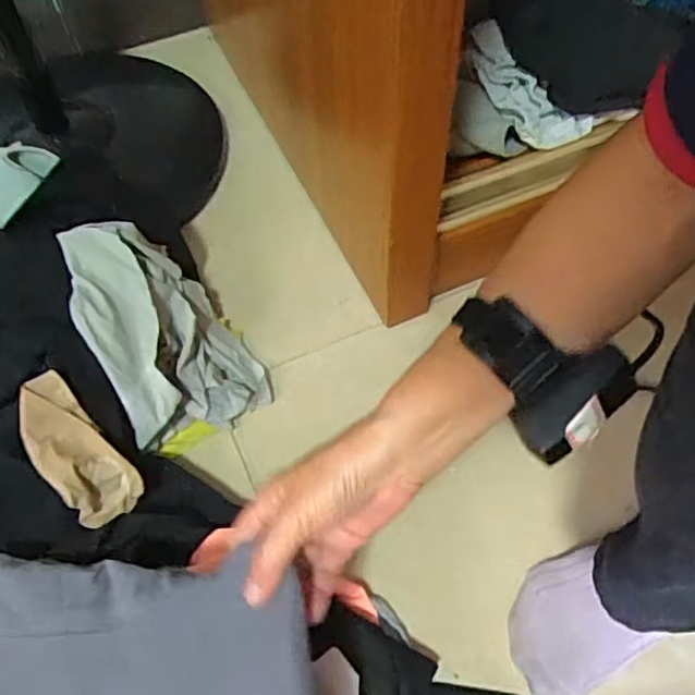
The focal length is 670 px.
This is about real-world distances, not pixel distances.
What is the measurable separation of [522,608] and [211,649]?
264 millimetres

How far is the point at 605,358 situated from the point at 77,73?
2.344ft

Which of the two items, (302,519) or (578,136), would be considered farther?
(578,136)

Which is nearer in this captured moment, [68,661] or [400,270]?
[68,661]

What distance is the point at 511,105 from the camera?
681mm

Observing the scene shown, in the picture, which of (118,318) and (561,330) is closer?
(561,330)

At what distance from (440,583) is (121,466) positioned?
0.282 meters

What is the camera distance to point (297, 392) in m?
0.656

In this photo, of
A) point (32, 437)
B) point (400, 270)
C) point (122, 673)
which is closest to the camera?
point (122, 673)

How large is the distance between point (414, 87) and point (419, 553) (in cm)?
37.5

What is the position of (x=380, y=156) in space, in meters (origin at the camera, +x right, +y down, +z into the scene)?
(0.028, -0.159, 0.556)

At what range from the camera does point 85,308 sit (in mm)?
555

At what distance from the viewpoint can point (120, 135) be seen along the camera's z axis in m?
0.765

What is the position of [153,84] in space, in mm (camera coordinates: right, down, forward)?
(-236, -320, 810)

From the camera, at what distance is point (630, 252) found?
0.359 meters

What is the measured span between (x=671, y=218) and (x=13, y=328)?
0.501 metres

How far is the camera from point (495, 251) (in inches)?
26.56

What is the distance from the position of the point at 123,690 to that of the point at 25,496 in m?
0.185

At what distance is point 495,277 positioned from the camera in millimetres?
378

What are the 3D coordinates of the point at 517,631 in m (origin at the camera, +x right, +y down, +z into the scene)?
(0.136, 0.227, 0.533)

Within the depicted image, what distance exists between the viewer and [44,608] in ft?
1.376

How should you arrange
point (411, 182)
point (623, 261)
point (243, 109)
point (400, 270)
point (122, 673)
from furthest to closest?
point (243, 109), point (400, 270), point (411, 182), point (122, 673), point (623, 261)

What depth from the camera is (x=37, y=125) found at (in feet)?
2.363
